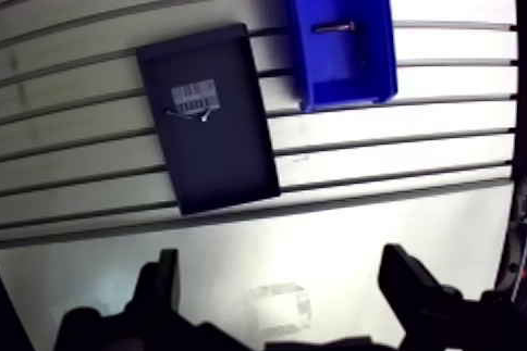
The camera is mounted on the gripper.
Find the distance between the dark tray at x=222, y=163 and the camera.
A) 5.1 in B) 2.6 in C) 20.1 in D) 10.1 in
C
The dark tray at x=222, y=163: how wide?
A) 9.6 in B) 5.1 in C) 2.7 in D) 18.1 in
B
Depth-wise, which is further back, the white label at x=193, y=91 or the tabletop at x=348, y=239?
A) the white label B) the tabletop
B
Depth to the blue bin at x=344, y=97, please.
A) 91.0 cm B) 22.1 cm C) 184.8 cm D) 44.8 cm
D
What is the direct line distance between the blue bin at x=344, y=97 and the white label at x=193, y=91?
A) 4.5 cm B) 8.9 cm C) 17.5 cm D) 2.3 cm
C
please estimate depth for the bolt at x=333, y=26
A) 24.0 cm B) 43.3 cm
B
